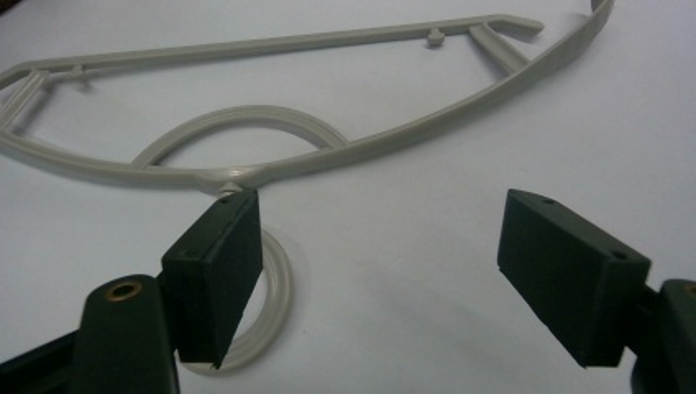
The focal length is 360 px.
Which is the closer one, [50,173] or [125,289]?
[125,289]

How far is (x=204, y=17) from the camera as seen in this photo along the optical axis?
25.4cm

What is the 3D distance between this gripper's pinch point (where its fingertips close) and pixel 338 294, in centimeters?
6.1

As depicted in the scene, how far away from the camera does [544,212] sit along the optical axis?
83 mm

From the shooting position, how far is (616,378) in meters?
0.12

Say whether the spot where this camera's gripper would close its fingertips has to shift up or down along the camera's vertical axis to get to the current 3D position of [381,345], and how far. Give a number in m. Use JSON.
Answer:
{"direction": "down", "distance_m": 0.055}

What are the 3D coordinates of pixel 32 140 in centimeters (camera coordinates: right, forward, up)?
(-19.8, 22.2, 3.5)

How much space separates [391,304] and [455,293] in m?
0.03

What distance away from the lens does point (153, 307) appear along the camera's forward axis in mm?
63

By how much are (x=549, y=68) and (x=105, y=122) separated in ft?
0.87

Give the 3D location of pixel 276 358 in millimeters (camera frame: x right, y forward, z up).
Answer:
(-30, 149, -68)

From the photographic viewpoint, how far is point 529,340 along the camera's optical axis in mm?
143

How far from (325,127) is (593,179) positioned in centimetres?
13.7

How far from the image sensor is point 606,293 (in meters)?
0.07

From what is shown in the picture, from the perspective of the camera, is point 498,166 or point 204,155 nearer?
point 498,166

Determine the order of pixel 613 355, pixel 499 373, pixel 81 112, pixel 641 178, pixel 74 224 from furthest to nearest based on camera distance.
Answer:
1. pixel 81 112
2. pixel 74 224
3. pixel 641 178
4. pixel 499 373
5. pixel 613 355

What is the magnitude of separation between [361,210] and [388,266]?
0.100 feet

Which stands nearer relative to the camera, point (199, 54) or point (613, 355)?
point (613, 355)

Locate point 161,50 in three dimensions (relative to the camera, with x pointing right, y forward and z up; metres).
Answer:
(-0.126, 0.240, 0.099)

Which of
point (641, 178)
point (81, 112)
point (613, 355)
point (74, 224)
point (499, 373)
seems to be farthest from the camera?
point (81, 112)

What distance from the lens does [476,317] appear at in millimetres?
149

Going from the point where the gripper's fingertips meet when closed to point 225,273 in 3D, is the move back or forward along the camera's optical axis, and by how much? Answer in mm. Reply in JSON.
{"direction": "back", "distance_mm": 36}

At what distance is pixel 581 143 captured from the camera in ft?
0.59

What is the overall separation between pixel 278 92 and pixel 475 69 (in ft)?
0.38

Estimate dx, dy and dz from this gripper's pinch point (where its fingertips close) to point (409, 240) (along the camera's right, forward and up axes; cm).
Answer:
(2.0, 5.4, -1.4)

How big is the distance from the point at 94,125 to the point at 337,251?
177 millimetres

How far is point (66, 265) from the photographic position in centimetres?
18.0
